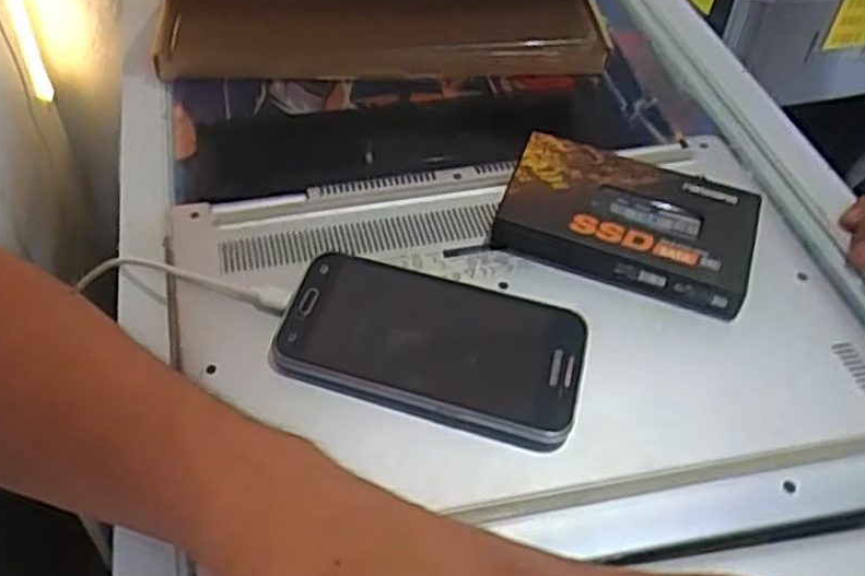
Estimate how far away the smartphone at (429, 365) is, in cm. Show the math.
Edges: (288, 304), (580, 389)
True size parallel to the image plane: about 13.4 cm
Size in pixels = sqrt((580 - 288)^2 + (389 - 304)^2) = 304 px
Focal length: about 800 px
Distance = focal length * true size / size in pixels = 800 * 13.4 / 304 = 35.3 cm
